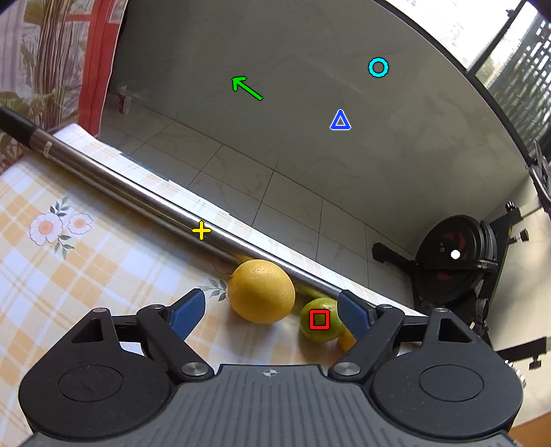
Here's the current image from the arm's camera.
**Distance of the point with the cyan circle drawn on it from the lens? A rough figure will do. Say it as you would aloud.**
eighty-six centimetres

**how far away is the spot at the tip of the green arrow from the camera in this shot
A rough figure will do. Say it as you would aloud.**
one hundred three centimetres

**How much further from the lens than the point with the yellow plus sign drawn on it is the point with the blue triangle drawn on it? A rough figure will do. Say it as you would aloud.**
eighty-two centimetres

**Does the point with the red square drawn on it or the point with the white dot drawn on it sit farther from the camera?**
the point with the white dot drawn on it

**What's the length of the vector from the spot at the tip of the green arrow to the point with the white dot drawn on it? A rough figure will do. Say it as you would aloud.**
one hundred thirty-two centimetres

